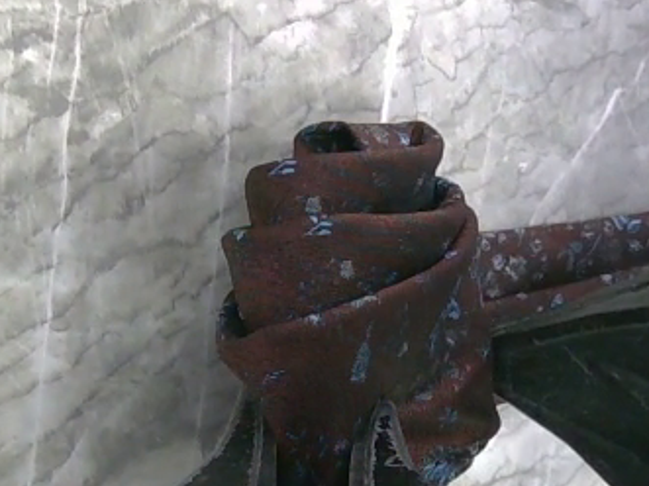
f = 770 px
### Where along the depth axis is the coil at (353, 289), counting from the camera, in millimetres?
127 millimetres

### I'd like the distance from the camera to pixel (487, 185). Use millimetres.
215 millimetres

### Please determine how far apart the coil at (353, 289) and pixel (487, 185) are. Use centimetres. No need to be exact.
10 centimetres

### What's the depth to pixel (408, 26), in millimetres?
201 millimetres

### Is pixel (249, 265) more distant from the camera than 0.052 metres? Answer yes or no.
yes

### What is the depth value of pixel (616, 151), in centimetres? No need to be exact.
24 centimetres

